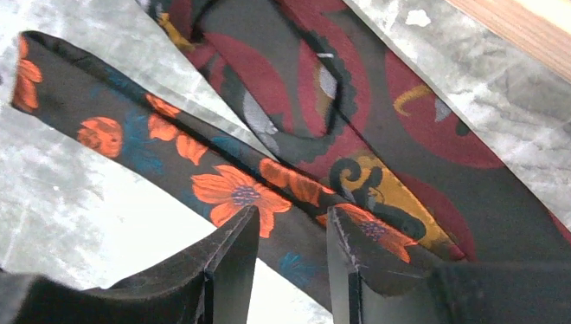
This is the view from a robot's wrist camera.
Q: More than 5.9 centimetres between the camera and the surface at (433, 89)?
A: Yes
Q: Work out how far the surface at (73, 236) is from the camera's viewpoint. Report lengths in cm. No need to be exact. Spell it out.
A: Twenty-three centimetres
Q: How far does the surface at (377, 23) lie from the point of view of this shot (cm)? No need to be exact. Spell it out.
A: Fifteen centimetres
Q: Checking: how far is the surface at (339, 260) from the surface at (377, 23) (cm)? No need to be exact. Spell it out.
A: Ten centimetres
